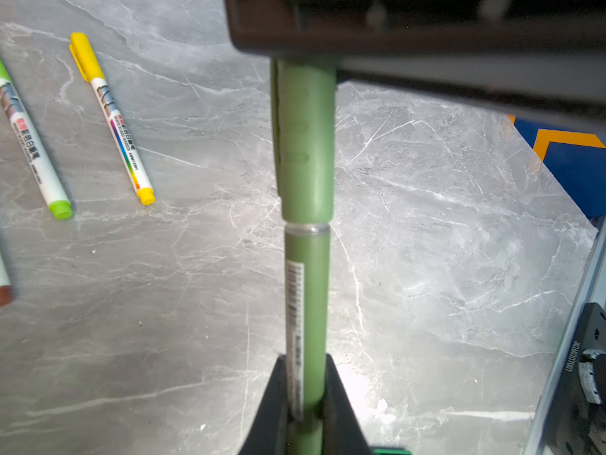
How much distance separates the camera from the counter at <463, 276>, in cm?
26.6 centimetres
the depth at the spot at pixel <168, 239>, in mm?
180 millimetres
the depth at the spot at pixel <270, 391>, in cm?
7.1 centimetres
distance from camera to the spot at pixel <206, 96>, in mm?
228 millimetres
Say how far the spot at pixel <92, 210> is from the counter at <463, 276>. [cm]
32.7 centimetres
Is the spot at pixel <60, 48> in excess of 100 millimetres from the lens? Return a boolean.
True
